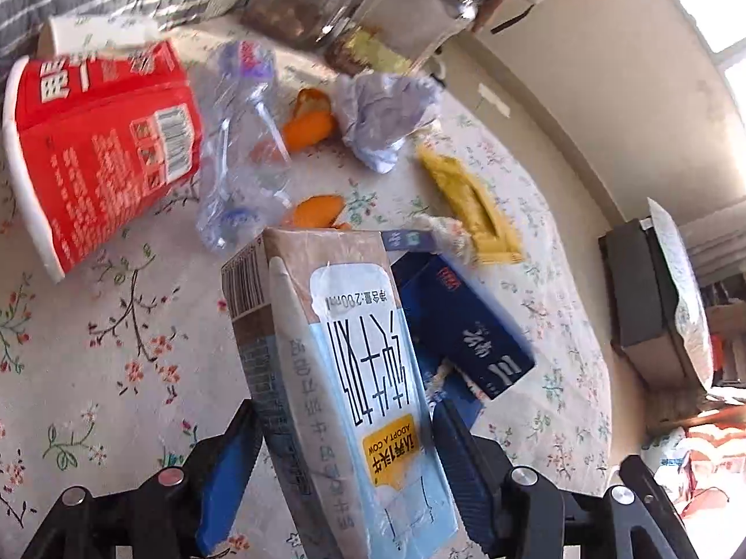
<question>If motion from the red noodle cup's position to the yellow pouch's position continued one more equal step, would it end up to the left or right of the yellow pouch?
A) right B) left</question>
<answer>A</answer>
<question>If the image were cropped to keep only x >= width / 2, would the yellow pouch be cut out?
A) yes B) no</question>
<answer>B</answer>
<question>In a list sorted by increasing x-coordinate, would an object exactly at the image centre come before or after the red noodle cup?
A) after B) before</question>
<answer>A</answer>
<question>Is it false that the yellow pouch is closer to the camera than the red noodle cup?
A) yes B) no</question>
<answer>A</answer>
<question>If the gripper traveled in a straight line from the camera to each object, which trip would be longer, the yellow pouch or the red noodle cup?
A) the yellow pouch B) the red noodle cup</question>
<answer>A</answer>
